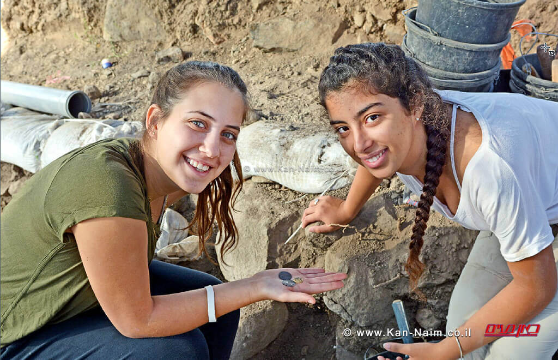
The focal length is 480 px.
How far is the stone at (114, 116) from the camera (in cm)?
382.6
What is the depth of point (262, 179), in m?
2.910
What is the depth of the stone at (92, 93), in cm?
415.6
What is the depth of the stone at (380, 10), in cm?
398.6
